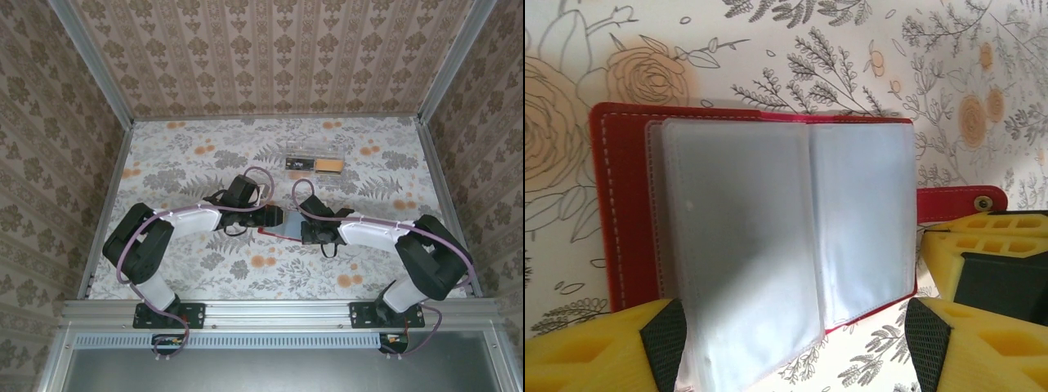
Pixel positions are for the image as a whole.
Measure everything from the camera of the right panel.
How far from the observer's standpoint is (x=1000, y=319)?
0.07 m

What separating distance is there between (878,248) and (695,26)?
12.6 cm

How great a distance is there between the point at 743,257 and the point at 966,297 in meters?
0.12

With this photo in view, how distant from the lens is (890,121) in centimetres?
17.8

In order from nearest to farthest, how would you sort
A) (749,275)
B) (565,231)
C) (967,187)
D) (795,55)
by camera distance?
1. (565,231)
2. (749,275)
3. (795,55)
4. (967,187)

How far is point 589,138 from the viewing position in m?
0.10

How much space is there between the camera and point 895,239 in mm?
165

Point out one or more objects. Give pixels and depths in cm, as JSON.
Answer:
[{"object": "card holder", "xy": [627, 205], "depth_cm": 9.7}]

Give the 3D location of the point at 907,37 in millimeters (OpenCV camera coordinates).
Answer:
(70, -95, 187)

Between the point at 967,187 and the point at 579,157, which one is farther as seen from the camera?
the point at 967,187

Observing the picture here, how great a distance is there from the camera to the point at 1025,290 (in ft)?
0.45

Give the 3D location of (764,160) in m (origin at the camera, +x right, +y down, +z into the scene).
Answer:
(-0.010, -0.014, 0.122)

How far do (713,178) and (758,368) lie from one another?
0.255 ft

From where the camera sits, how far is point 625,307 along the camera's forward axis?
101 mm

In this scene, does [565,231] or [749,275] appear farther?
[749,275]

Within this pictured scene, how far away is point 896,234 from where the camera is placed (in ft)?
0.55

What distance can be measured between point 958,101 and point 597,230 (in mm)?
229

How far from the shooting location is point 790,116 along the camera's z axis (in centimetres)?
13.7
